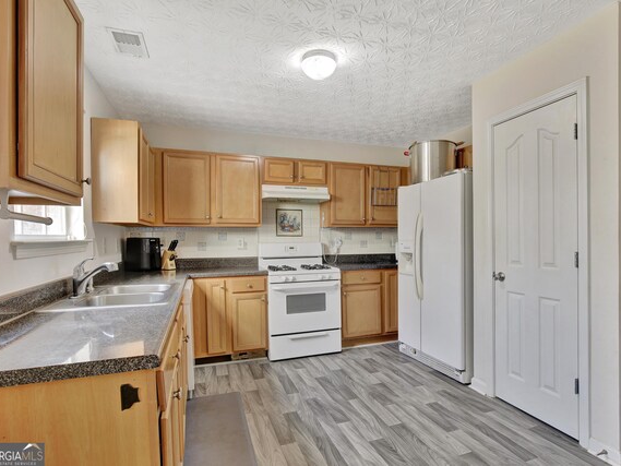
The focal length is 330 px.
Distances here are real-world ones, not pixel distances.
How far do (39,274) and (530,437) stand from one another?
9.41ft

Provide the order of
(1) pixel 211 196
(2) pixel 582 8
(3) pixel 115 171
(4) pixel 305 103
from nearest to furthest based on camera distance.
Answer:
(2) pixel 582 8 < (3) pixel 115 171 < (4) pixel 305 103 < (1) pixel 211 196

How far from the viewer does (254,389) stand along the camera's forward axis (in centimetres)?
271

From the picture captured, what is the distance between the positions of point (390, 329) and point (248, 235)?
6.42 feet

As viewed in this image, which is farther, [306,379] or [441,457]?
[306,379]

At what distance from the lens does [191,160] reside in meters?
3.45

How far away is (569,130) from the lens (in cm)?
187

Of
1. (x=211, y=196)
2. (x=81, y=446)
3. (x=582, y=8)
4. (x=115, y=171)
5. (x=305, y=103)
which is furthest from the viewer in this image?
(x=211, y=196)

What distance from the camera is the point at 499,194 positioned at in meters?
2.35

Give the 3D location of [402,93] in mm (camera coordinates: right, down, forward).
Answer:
(767, -1162, 2746)

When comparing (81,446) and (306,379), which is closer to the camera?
(81,446)

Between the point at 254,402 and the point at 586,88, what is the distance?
291 cm

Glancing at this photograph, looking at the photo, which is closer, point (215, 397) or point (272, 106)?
point (215, 397)

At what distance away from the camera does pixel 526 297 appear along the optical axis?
2141 mm

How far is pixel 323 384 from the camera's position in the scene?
9.05ft

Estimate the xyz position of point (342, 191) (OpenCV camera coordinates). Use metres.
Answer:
(0.38, -0.49, 3.93)

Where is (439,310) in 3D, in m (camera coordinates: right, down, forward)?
(1.13, 0.68, 2.88)

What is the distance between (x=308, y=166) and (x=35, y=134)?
293cm

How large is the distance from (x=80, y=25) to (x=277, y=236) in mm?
2759

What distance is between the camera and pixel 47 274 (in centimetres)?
180

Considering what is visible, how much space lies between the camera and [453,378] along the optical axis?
275 cm

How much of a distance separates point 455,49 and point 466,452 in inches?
95.2

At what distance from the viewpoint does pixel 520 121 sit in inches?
85.8
